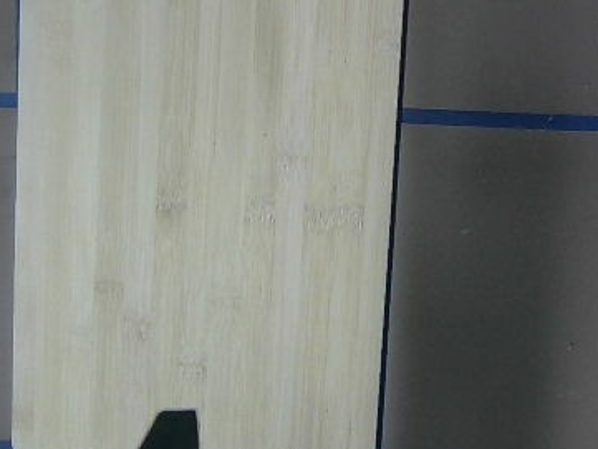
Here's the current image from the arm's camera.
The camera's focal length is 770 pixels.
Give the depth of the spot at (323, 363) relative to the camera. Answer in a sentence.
From the look of it, the spot at (323, 363) is 50.9 centimetres from the camera.
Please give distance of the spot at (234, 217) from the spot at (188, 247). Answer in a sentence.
The actual distance between the spot at (234, 217) and the spot at (188, 247) is close to 3.6 centimetres.
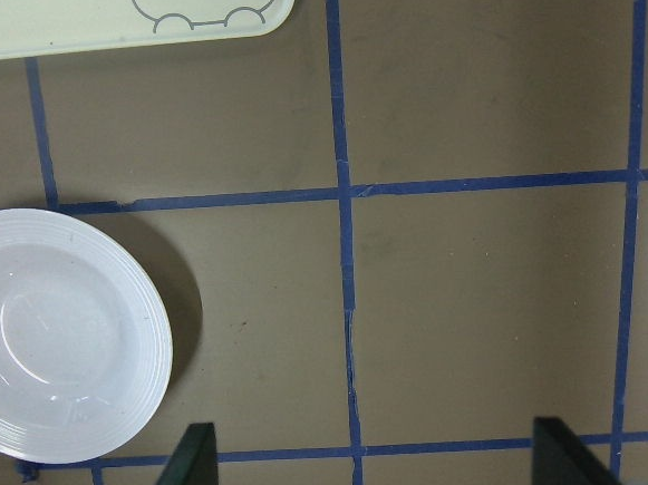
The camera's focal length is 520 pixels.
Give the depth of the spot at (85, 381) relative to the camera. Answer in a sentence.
From the look of it, the spot at (85, 381) is 46.7 centimetres from the camera.
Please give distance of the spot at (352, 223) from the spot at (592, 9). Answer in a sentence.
The actual distance between the spot at (352, 223) and the spot at (592, 9) is close to 25.1 centimetres.
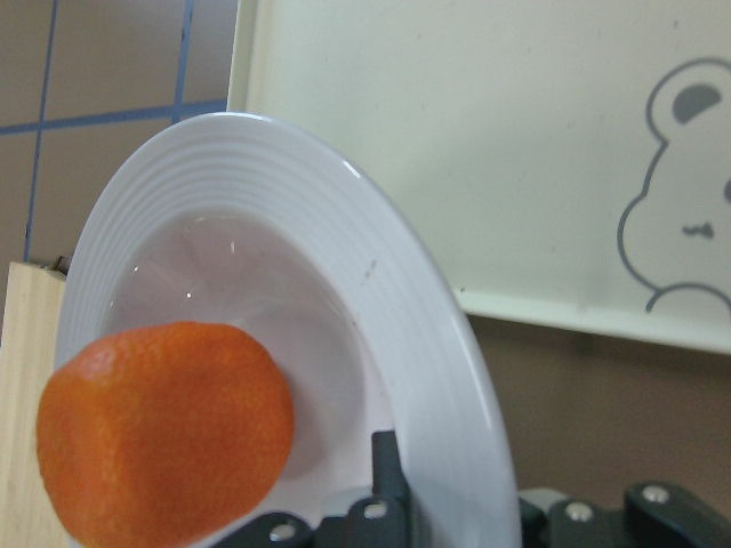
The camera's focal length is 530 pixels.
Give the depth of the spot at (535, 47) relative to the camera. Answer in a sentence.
From the look of it, the spot at (535, 47) is 25.2 centimetres from the camera.
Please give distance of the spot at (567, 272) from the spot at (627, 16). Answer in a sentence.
The actual distance between the spot at (567, 272) and the spot at (627, 16) is close to 11.3 centimetres.
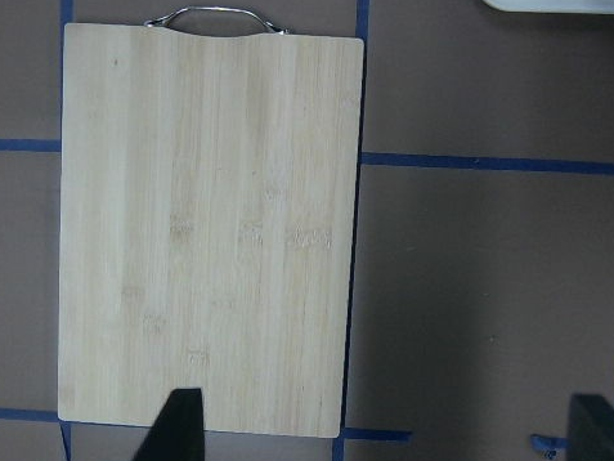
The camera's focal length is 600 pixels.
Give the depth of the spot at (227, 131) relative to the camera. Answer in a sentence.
From the look of it, the spot at (227, 131) is 48.4 centimetres from the camera.
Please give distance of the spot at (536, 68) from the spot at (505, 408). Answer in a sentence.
The actual distance between the spot at (536, 68) and the spot at (505, 408) is close to 28.8 centimetres.
